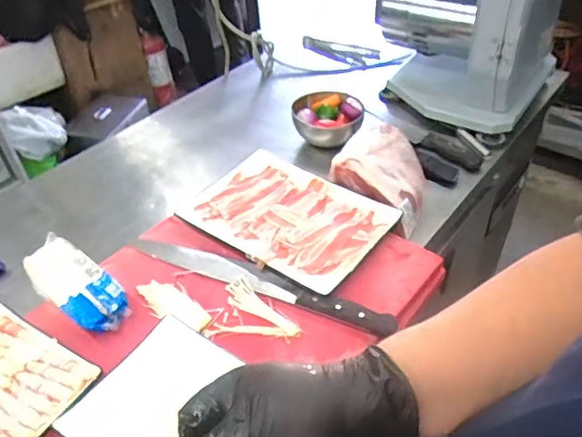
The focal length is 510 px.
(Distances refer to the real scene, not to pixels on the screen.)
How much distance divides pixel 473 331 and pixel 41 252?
2.016ft

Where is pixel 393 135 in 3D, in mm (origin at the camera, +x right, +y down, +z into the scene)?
(174, -140, 866)

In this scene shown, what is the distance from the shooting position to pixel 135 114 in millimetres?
2236

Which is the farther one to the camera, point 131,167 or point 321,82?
point 321,82

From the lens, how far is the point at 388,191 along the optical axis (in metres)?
0.806

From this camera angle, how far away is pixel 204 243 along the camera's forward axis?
0.776m

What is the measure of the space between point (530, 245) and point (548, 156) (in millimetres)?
419

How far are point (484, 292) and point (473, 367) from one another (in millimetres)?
70

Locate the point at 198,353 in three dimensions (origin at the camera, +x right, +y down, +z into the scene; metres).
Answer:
(-0.107, 0.157, 0.600)

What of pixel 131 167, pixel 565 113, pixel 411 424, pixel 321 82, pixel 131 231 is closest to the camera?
pixel 411 424

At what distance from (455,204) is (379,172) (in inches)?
7.08

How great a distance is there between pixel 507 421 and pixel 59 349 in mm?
524

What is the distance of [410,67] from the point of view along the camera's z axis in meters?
1.217

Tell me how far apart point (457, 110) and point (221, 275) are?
606mm

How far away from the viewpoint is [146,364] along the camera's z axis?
1.961 feet

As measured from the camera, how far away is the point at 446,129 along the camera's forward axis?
3.419ft

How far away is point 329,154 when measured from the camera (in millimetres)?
1029

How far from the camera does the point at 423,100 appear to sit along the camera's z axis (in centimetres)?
107.3

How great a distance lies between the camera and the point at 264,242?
75.2cm

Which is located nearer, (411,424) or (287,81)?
(411,424)

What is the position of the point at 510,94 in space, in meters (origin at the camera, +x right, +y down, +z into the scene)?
(0.528, -0.299, 1.236)

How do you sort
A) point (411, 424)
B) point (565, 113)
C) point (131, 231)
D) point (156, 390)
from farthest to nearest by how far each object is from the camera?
1. point (565, 113)
2. point (131, 231)
3. point (156, 390)
4. point (411, 424)

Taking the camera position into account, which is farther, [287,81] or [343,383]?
[287,81]
